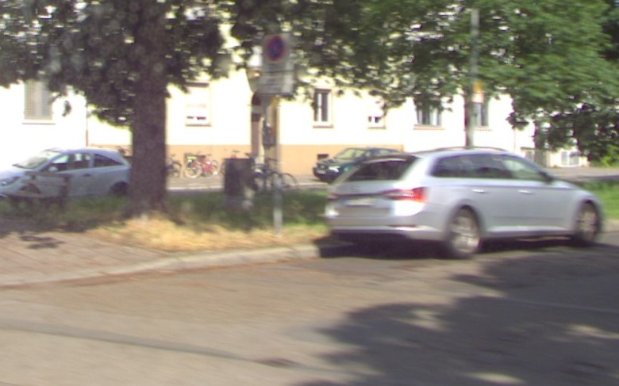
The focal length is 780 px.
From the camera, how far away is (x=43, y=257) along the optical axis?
10.1 metres

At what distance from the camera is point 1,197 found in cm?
1757

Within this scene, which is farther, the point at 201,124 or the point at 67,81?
the point at 201,124

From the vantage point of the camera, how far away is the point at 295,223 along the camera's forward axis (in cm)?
1334

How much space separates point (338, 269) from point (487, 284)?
1698 mm

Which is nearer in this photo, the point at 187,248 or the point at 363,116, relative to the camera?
the point at 187,248

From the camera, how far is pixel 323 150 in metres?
37.0

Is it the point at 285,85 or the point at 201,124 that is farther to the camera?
the point at 201,124

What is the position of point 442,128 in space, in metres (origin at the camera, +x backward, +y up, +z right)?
(-42.40, 3.32, 6.70)

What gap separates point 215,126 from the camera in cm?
3293

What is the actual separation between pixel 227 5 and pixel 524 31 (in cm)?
973

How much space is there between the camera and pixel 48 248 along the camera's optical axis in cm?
1057

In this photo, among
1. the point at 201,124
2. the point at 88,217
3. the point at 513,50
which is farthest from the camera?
the point at 201,124

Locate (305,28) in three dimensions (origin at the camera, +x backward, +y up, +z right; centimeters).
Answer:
(-1525, 309, -9)

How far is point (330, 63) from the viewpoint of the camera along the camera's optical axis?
1572 centimetres

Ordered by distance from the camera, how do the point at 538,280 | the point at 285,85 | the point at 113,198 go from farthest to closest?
the point at 113,198
the point at 285,85
the point at 538,280

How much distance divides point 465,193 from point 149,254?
426 centimetres

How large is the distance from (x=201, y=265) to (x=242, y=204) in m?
5.12

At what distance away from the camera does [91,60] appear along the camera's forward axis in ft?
38.8

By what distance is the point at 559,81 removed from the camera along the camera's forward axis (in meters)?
18.4

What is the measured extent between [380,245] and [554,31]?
347 inches

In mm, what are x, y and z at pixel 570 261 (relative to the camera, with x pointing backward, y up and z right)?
(-10815, -820, 3230)

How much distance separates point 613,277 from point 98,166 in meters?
12.9
